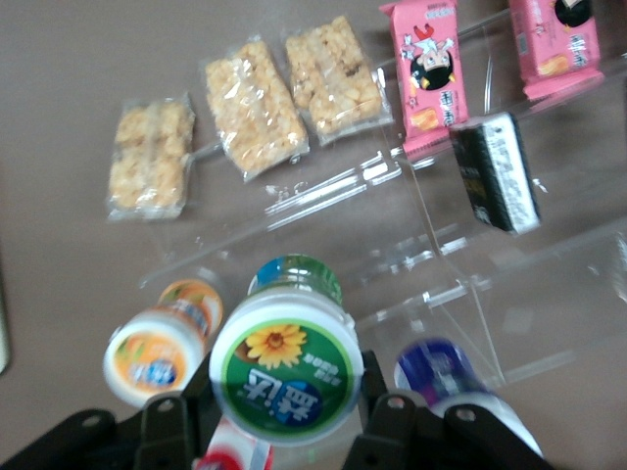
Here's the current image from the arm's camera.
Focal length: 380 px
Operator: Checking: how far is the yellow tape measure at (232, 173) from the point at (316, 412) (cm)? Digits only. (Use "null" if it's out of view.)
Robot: null
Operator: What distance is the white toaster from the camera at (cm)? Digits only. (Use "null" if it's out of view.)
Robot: null
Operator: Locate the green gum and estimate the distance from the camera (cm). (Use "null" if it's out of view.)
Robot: (286, 367), 12.8 centimeters
